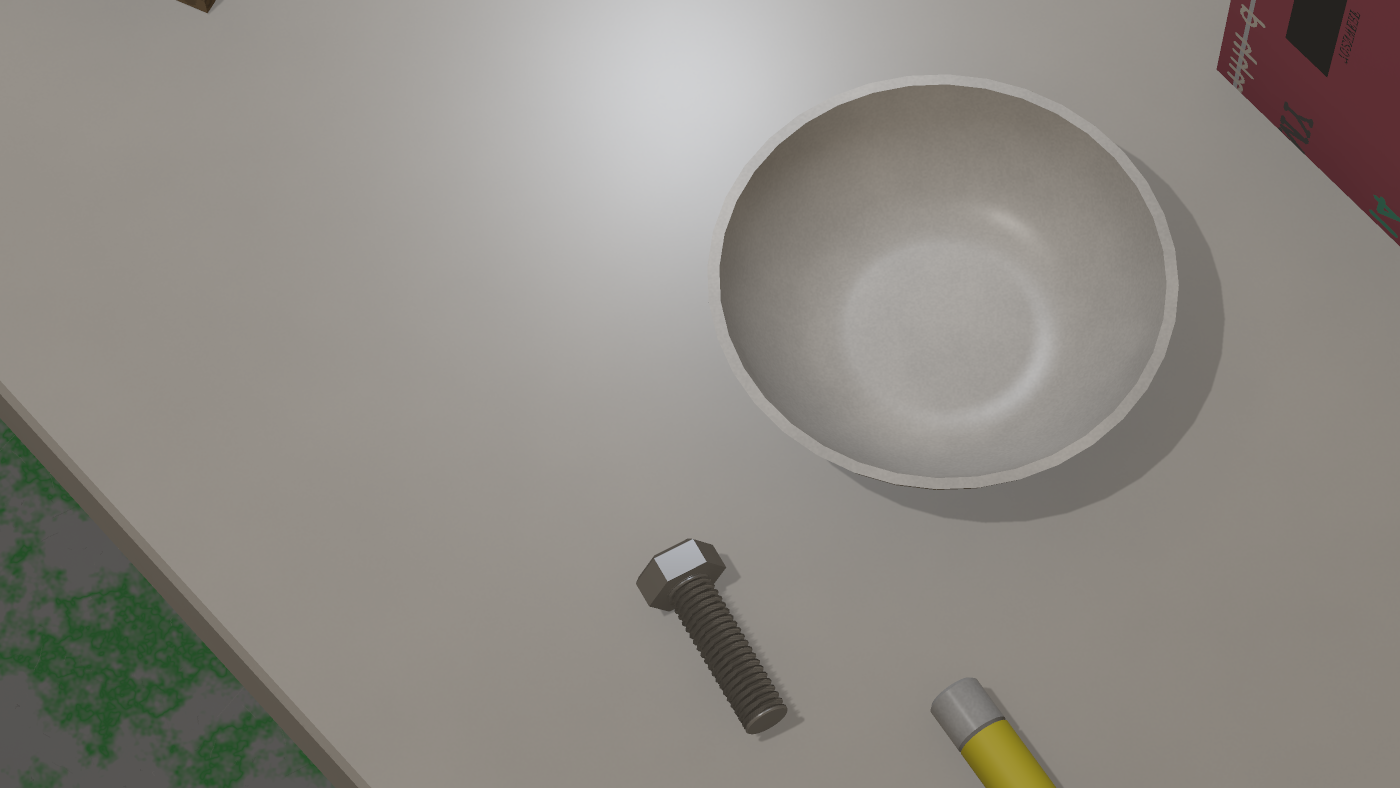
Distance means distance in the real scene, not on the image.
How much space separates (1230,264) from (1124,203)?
0.038 m

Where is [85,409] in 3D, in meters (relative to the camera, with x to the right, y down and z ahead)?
(-0.157, 0.004, 0.949)

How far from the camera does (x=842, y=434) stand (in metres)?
0.929

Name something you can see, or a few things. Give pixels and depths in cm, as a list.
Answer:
- bolt (712, 629): 90.3 cm

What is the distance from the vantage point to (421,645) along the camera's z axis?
36.17 inches

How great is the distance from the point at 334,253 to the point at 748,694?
169 millimetres

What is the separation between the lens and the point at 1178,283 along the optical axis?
92.5 cm

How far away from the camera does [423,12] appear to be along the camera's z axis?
1.001 meters

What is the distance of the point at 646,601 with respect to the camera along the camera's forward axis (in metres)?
0.913

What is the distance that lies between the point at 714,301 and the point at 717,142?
0.071 meters

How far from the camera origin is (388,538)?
932 millimetres

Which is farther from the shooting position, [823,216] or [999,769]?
[823,216]

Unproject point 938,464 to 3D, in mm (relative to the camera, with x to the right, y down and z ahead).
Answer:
(59, 18, 925)

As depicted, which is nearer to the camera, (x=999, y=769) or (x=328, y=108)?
(x=999, y=769)

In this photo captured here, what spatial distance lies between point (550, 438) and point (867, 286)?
0.298 ft

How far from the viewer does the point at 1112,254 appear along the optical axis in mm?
947

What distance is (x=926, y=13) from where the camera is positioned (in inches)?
39.30
